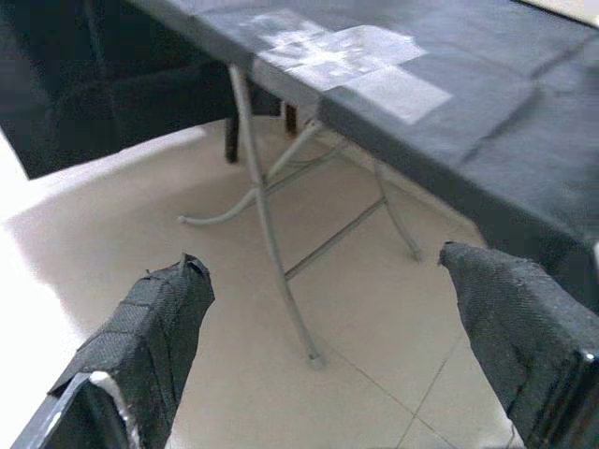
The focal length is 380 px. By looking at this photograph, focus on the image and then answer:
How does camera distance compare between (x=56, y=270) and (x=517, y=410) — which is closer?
(x=517, y=410)

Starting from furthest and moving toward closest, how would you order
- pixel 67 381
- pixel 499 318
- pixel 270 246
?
1. pixel 270 246
2. pixel 499 318
3. pixel 67 381

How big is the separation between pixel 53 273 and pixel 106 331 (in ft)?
3.26

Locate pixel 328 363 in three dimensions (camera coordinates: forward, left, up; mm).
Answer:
(847, -62, -315)

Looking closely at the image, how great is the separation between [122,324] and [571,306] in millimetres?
80

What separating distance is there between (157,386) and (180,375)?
1.2 centimetres

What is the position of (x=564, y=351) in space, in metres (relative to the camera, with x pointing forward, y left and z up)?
(0.062, -0.043, -0.021)

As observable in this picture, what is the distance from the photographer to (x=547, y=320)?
6.6 centimetres

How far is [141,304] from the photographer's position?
0.246 feet

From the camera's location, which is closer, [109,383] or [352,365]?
[109,383]

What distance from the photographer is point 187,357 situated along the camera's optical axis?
88mm

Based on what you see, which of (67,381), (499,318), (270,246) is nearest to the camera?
(67,381)

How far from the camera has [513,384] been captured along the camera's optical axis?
0.07 m

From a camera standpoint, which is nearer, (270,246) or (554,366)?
(554,366)

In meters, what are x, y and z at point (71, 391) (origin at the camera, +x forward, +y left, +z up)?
(0.056, 0.034, -0.025)

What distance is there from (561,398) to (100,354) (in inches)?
2.99

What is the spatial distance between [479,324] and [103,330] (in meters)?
0.08

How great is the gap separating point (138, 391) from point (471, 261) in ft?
0.26

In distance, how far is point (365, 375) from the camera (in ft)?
2.78

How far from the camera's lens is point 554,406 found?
0.06 m

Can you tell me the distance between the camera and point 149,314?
72mm

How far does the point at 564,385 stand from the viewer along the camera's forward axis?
6.1 cm

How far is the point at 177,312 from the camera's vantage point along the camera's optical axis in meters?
0.08
